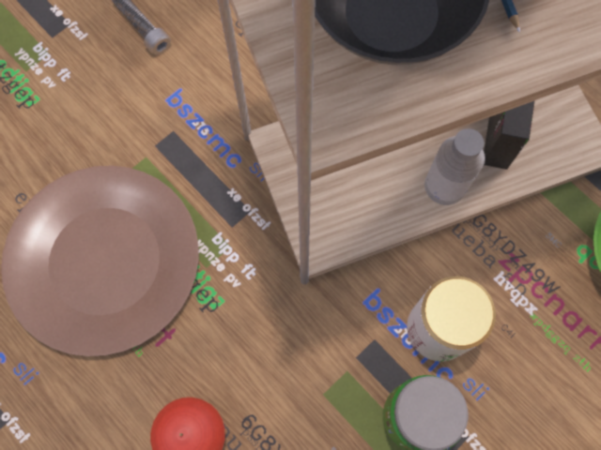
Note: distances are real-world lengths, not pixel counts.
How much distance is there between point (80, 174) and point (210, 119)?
0.567ft

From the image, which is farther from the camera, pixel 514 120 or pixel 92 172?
pixel 92 172

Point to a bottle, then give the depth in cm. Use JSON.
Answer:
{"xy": [454, 167], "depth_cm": 73.3}

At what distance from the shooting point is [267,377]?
782mm

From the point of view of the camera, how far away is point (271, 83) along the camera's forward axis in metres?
0.52

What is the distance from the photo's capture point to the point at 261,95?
888 millimetres

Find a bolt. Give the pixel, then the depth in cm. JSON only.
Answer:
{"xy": [145, 27], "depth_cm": 89.0}

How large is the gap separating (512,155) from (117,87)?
19.45 inches

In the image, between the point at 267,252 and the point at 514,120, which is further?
the point at 267,252

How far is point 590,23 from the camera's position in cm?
53.0

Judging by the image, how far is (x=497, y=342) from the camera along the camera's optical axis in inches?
31.20

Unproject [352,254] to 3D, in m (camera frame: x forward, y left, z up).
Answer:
(0.808, -0.060, -0.034)

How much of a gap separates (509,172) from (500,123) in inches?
3.49

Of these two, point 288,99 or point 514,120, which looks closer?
point 288,99

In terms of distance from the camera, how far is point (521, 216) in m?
0.84

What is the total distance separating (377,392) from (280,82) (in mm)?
404

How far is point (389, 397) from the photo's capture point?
0.74 m

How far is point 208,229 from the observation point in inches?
32.87

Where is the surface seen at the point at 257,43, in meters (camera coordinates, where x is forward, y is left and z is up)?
(0.527, 0.032, 0.137)
